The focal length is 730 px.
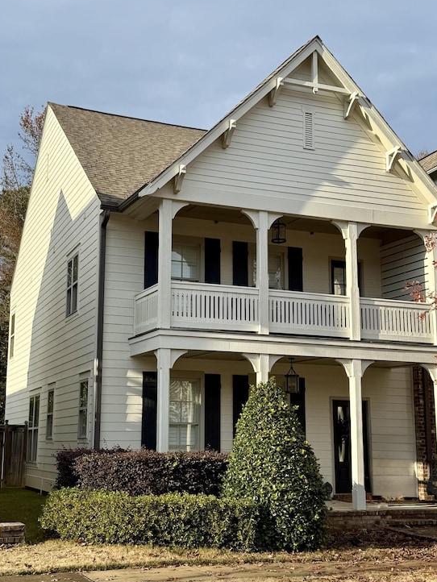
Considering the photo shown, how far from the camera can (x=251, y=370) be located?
1677 centimetres

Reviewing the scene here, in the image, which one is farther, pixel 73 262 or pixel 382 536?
pixel 73 262

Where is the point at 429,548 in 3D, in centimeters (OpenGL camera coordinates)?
(345, -422, -1183)

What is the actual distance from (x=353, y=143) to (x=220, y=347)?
5.94 m

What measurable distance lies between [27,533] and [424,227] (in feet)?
36.0

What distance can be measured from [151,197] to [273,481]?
6.27m

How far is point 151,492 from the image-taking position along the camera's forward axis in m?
11.5

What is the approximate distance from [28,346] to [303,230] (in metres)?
10.4

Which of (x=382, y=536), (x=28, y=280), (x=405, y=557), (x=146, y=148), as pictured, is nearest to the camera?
(x=405, y=557)

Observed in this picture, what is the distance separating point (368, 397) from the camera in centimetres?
1783

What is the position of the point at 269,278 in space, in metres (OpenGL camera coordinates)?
(1.26, 0.31, -17.88)

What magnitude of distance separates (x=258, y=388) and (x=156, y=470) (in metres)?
2.17

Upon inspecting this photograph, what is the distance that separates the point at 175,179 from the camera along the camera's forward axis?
1453 cm

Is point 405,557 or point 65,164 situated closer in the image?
point 405,557

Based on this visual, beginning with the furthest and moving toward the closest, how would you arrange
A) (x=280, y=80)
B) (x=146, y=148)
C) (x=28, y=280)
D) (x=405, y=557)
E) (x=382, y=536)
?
(x=28, y=280)
(x=146, y=148)
(x=280, y=80)
(x=382, y=536)
(x=405, y=557)

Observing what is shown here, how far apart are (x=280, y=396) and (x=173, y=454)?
200cm

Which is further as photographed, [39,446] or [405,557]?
[39,446]

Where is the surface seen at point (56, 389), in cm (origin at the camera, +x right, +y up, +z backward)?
(-432, -263, -1922)

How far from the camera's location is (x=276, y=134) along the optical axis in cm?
1613

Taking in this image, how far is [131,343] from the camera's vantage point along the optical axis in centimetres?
1551

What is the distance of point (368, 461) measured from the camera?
694 inches

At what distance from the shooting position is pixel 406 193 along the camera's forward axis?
56.5ft

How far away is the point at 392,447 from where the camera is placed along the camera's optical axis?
1779 cm
